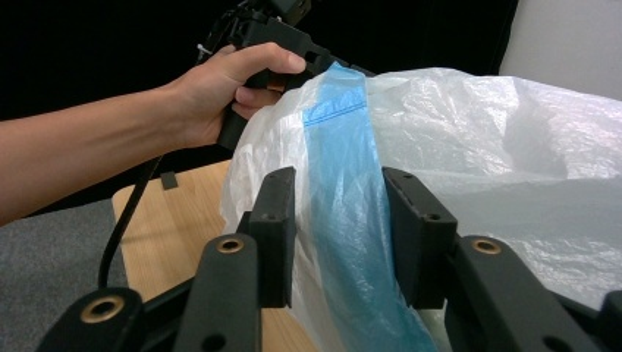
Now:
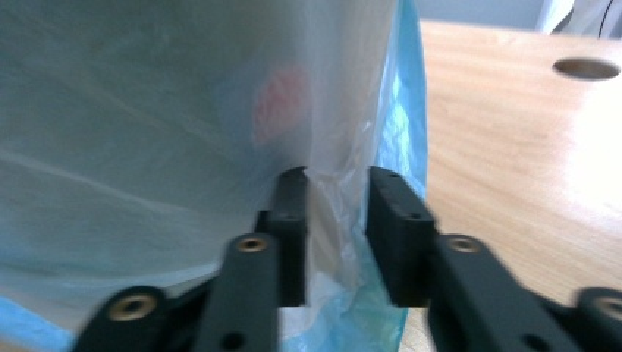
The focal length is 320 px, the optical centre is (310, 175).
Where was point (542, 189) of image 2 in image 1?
out of view
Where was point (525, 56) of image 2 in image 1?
out of view
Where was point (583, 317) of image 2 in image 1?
on the gripper
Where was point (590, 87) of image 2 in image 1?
out of view
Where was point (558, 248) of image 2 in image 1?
out of view
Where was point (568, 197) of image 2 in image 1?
out of view
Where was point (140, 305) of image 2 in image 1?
on the gripper
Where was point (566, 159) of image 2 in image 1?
out of view
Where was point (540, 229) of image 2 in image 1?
out of view
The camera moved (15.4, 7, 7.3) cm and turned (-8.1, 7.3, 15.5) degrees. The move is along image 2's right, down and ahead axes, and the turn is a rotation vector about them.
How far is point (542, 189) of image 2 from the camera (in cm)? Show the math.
Match in image 1: out of view, so can't triangulate
Depth by eye ~ 19.4 cm
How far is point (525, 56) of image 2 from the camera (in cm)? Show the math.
Match in image 1: out of view, so can't triangulate
Depth by eye ~ 33.0 cm
